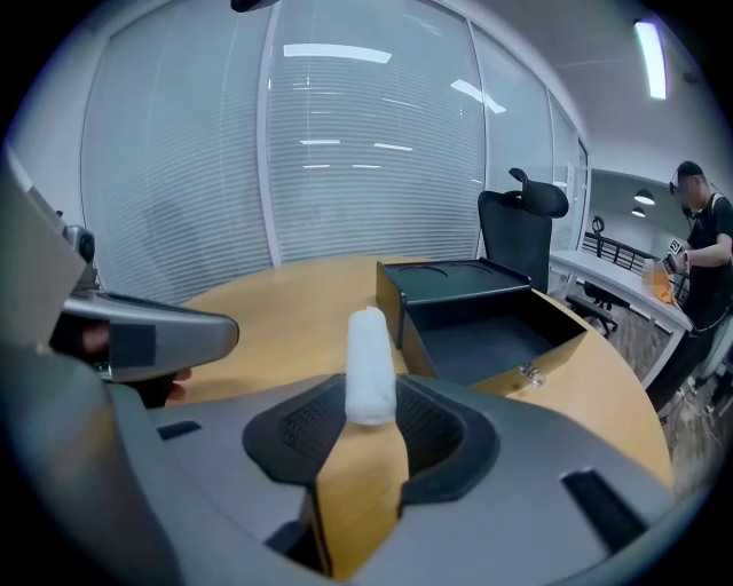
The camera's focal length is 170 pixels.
How far does the open black box at (486, 324) lie from the point of view of this shot in centimeters? Reply in plain English.
Answer:
23.9 centimetres or so.
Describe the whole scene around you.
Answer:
My gripper is in the foreground at a light wooden table, with a white cylindrical object between its jaws and a box with its drawer pulled open further back. Behind the table are a black office chair and glass panels with blinds. On the right, a person in dark clothes stands at a white table, holding something.
Which is at a greater distance from the camera, the white rolled cylinder at (371, 365) or the spot at (236, 246)? Reply in plain English.
Answer:
The spot at (236, 246) is further.
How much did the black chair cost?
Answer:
I can't tell from the photo.
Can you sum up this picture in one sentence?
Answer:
A gripper is at a round wooden table with a white cylindrical object between its jaws and a box with an open drawer beyond it, in an office-like room.
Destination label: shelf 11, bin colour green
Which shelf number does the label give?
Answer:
The label gives shelf 11.
